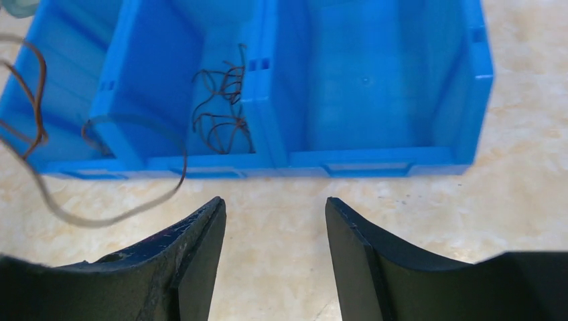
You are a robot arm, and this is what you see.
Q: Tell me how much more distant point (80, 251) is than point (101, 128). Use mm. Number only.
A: 92
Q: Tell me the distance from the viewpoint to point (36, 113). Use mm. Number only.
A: 334
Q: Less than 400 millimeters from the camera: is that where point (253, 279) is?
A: Yes
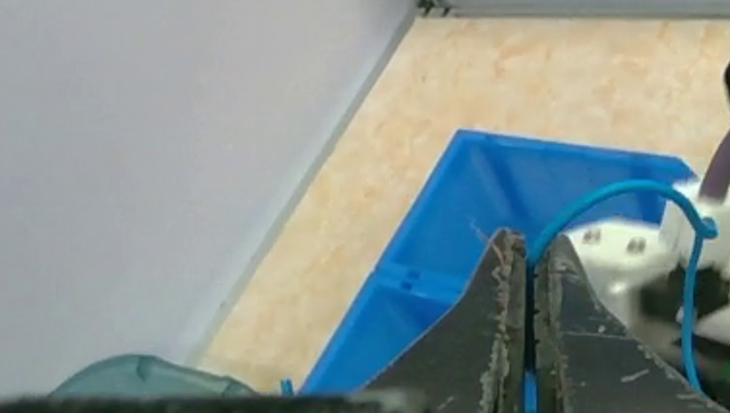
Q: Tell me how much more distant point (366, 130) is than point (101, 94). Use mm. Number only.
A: 192
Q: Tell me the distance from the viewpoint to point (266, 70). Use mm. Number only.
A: 920
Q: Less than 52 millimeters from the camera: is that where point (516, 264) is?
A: No
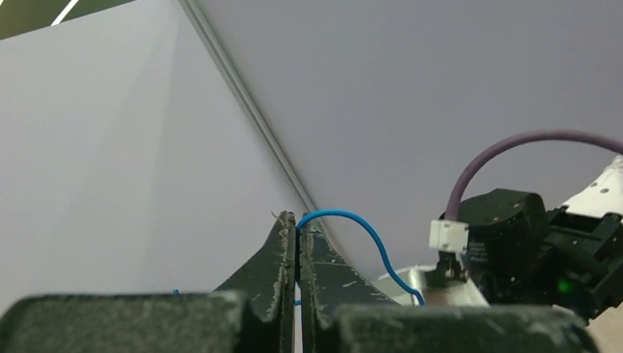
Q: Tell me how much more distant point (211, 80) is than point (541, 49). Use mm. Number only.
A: 275
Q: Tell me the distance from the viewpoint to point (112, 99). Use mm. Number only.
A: 786
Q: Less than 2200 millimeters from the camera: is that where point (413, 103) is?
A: Yes
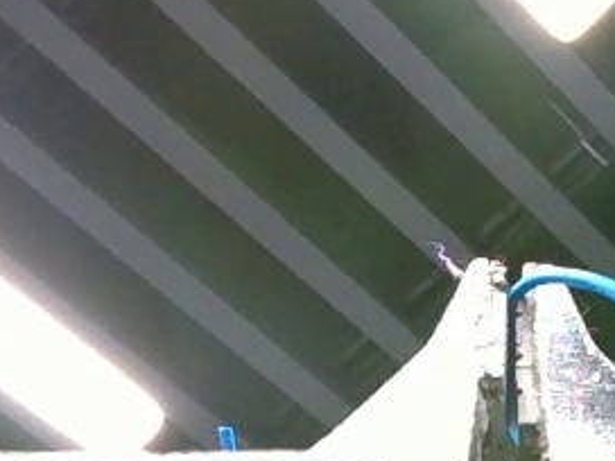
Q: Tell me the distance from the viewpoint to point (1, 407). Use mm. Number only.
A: 1642
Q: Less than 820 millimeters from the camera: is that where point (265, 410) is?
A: No
